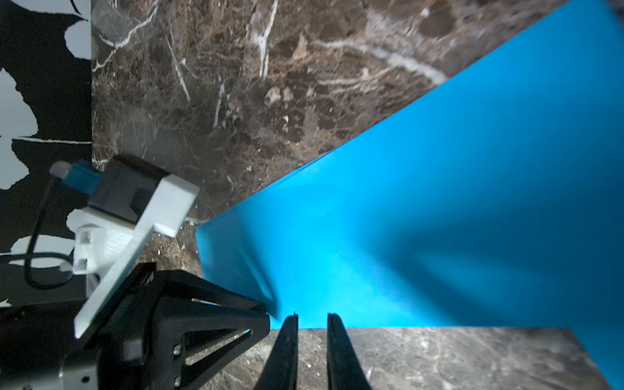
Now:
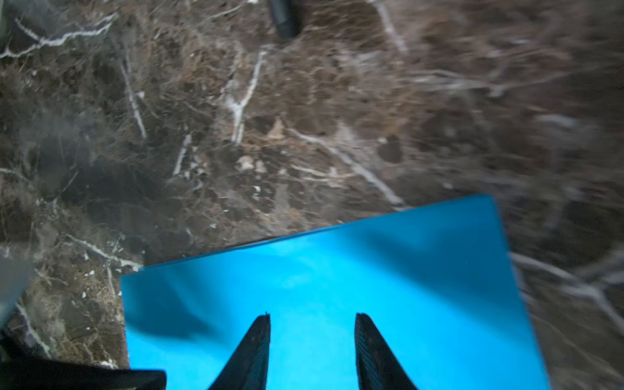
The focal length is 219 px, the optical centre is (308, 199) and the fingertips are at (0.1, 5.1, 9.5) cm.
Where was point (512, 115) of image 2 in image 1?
out of view
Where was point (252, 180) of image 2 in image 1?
[281, 111]
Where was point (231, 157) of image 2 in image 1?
[260, 94]
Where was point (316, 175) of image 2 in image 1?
[346, 84]
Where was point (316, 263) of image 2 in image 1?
[343, 179]
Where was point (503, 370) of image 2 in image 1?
out of view
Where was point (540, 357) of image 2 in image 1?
out of view
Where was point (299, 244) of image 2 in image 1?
[325, 164]
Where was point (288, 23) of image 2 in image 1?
out of view
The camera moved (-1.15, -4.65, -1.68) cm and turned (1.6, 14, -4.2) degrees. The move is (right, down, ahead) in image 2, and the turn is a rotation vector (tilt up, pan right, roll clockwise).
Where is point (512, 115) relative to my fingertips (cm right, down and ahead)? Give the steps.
Match in image 1: out of view, so can't triangulate
Estimated depth: about 12.1 cm
Right of the camera: about 11.3 cm
Down from the camera: about -4.3 cm
From the fingertips = (right, down, depth) - fingertips = (11.3, -4.3, 12.1) - (0.1, 5.1, 9.5) = (11.2, -9.4, 2.6) cm
Between the fingers? no
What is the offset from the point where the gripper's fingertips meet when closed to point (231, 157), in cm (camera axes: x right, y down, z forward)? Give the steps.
Match in image 1: (260, 94)
Lens distortion: small
Corrected for the turn = (260, 94) rotated by (-1.6, -14, 4.2) degrees = (209, 87)
Shift in y = 87 - 157 = -70 px
Pixels from centre = 87 - 199 = -112 px
Depth = (focal length * move down - pixels from centre * move ahead) / shift = (219 * (-4.65) - (-112) * (-1.68)) / (-70) = (-1018.35 - 188.16) / (-70) = -1206.51 / (-70) = 17.2 cm
Right of the camera: about -6.1 cm
Down from the camera: about -3.1 cm
From the fingertips = (right, down, depth) - fingertips = (-6.1, -3.1, 17.2) - (0.1, 5.1, 9.5) = (-6.2, -8.2, 7.7) cm
Between the fingers? no
